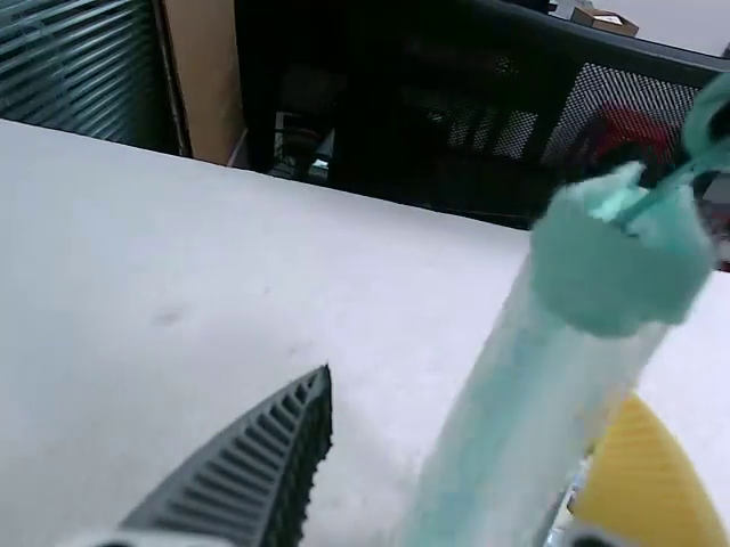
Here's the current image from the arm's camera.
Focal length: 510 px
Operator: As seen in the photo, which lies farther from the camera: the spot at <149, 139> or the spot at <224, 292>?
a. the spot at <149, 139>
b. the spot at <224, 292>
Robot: a
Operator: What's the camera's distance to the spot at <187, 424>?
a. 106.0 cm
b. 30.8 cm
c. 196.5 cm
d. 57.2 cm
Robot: b
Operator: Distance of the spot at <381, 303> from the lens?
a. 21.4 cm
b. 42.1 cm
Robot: b
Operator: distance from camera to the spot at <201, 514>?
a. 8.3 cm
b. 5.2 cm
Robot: a
